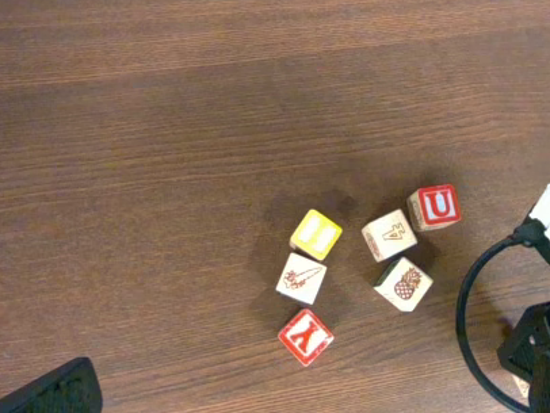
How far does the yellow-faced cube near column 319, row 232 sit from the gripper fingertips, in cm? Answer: The yellow-faced cube near column 319, row 232 is 24.5 centimetres away.
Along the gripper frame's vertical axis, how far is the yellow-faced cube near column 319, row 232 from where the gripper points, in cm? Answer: It's 8.2 centimetres down in the gripper's frame.
